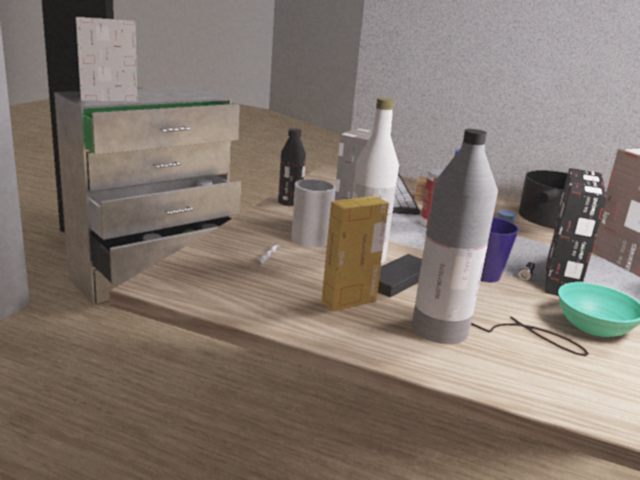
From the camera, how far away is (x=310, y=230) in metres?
1.21

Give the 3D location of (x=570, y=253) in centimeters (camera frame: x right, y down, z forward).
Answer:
(43.2, 2.3, 108.4)

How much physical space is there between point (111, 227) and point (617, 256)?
173.7 centimetres

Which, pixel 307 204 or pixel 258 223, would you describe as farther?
pixel 258 223

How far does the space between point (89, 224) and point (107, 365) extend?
563 mm

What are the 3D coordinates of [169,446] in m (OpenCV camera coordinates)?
(-0.435, 0.597, 1.817)

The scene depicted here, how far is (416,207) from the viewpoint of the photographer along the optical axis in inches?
57.47

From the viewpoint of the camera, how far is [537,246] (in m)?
1.33

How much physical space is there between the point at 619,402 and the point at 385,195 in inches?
19.76

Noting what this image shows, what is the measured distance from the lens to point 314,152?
5.02 m

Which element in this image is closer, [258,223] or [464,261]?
[464,261]

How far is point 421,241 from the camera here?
130.4cm

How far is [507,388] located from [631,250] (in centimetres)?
56.5

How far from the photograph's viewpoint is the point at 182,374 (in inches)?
84.35

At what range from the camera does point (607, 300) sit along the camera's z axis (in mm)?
1055

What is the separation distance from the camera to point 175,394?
203.9 centimetres

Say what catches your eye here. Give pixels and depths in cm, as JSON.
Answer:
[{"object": "mug", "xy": [312, 212], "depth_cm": 119.9}]

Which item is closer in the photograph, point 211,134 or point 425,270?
point 425,270
